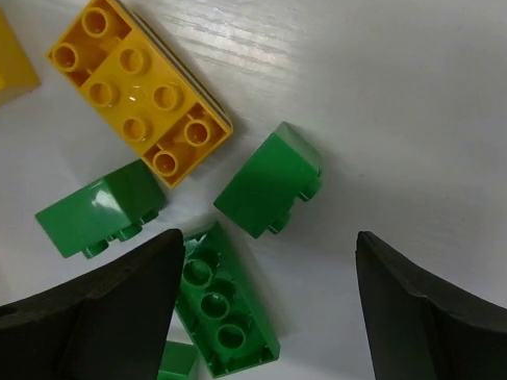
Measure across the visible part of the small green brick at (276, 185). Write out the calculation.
Physical span ≈ 2.0 cm
Opposite edges: (248, 160), (294, 202)
Span in the image = √((294 − 248)² + (202 − 160)²) = 62 px
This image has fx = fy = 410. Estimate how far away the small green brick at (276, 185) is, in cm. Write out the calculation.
Depth = focal length × physical span ÷ span in the image = 410 × 2.0 ÷ 62 = 13.2 cm
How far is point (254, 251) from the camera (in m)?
0.171
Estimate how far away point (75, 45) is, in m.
0.136
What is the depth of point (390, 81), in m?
0.148
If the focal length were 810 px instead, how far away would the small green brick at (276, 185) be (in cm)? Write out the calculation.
Depth = focal length × physical span ÷ span in the image = 810 × 2.0 ÷ 62 = 26.1 cm
